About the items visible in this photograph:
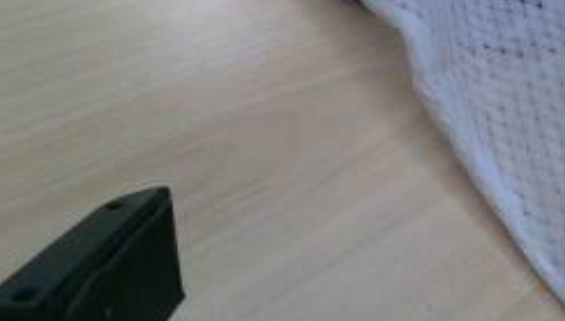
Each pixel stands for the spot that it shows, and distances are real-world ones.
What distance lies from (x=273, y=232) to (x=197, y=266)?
28 mm

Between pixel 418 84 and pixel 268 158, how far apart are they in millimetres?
63

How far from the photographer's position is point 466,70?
199 millimetres

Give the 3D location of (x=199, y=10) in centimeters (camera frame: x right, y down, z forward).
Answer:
(-3.7, -6.8, 23.7)

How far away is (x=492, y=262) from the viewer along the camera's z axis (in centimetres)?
16.7

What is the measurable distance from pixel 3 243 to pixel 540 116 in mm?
200

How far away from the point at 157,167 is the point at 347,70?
88 mm

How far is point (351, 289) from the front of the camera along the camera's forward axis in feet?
0.535

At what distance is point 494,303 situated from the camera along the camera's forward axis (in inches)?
6.27

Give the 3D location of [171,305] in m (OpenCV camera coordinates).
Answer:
(-0.020, 0.027, 0.097)

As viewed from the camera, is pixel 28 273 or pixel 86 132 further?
pixel 86 132

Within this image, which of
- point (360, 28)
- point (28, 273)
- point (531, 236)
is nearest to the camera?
point (28, 273)

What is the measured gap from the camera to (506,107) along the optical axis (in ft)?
0.631

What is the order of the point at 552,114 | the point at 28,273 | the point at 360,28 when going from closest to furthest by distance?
1. the point at 28,273
2. the point at 552,114
3. the point at 360,28

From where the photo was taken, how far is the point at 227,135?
0.198m

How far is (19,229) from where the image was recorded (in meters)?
0.177

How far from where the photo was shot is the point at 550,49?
0.206 meters

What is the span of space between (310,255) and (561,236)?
91mm

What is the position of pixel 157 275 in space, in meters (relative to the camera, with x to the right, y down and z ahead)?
(-0.022, 0.020, 0.091)

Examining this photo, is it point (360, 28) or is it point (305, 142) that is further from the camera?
point (360, 28)

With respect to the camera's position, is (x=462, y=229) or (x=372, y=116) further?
(x=372, y=116)

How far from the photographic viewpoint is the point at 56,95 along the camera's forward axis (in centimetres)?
20.8

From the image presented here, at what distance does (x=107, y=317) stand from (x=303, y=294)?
96 mm
